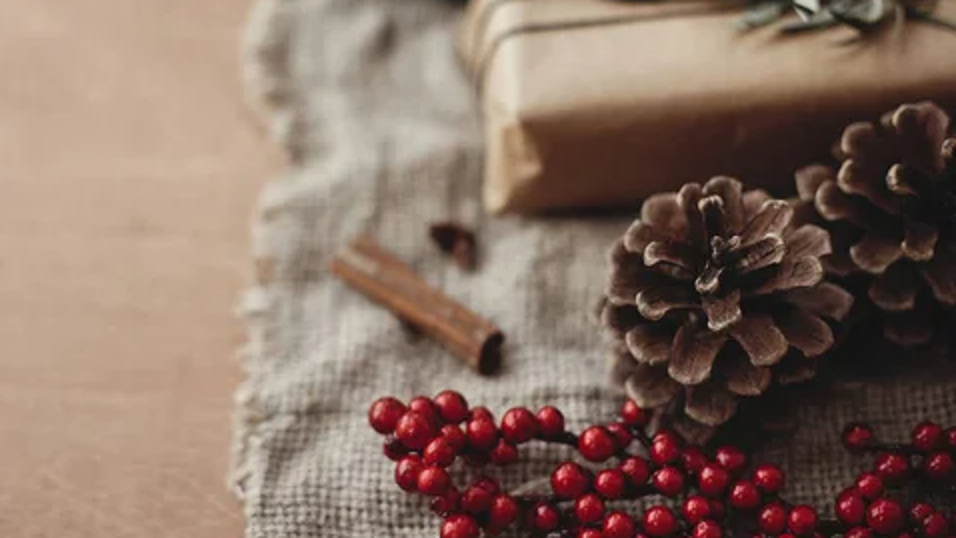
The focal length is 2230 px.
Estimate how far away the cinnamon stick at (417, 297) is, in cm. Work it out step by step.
Endpoints: (339, 248), (503, 359)
Real span ~ 5.3 cm
Span in pixels = sqrt((503 - 339)**2 + (359 - 248)**2) = 198 px
Distance from the camera = focal length * real span / span in pixels = 2230 * 5.3 / 198 = 59.7 cm
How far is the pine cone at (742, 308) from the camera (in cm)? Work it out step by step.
Endpoints: (718, 177), (718, 428)
Real span ~ 6.2 cm
Span in pixels = 428 - 177 = 251 px
Distance from the camera = focal length * real span / span in pixels = 2230 * 6.2 / 251 = 55.1 cm
